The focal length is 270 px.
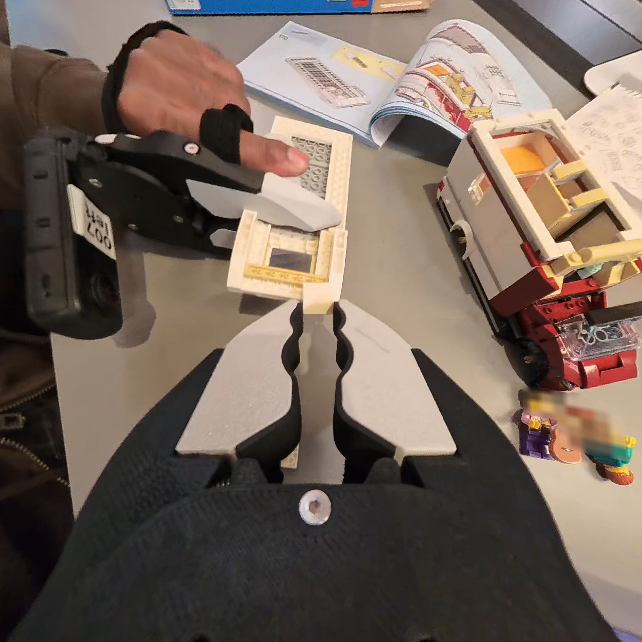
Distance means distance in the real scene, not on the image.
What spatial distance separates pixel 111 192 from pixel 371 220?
0.189 metres

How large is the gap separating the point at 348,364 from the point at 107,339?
209 mm

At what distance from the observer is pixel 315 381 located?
0.644 feet

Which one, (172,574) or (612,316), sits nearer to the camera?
(172,574)

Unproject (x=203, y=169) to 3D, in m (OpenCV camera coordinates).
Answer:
(-0.060, -0.077, 0.137)

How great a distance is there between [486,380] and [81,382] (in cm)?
29.5

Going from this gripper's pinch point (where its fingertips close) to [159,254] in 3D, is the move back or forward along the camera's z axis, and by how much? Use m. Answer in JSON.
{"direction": "forward", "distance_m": 0.087}

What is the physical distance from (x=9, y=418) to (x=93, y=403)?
0.146 feet

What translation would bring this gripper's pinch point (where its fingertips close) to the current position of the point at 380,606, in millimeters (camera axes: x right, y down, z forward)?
(10, 50, -105)

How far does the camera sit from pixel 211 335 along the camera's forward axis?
0.208 metres

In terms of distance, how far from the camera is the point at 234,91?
0.579 ft

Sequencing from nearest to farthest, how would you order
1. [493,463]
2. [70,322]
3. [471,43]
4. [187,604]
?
[187,604] < [493,463] < [70,322] < [471,43]

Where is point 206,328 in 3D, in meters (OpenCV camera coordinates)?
(-0.089, 0.006, 0.210)

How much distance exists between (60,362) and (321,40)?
17.03 inches

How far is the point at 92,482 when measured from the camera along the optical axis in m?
0.175

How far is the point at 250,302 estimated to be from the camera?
21.7cm

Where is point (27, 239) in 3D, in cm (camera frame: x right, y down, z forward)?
(-14.8, -4.1, 13.5)

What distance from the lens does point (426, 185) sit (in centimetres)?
25.5

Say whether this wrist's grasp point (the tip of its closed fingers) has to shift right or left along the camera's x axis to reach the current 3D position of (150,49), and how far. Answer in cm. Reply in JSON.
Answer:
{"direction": "left", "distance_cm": 9.6}

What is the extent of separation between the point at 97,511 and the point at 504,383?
8.93 inches

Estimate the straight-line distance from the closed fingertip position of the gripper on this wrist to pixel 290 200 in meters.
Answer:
0.064

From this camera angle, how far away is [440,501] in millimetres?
51

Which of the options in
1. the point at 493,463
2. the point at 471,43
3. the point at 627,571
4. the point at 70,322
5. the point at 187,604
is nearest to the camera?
the point at 187,604

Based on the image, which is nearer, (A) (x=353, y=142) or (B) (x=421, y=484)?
(B) (x=421, y=484)

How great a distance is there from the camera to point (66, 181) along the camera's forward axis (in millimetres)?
148

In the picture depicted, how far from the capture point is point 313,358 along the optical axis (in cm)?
20.2
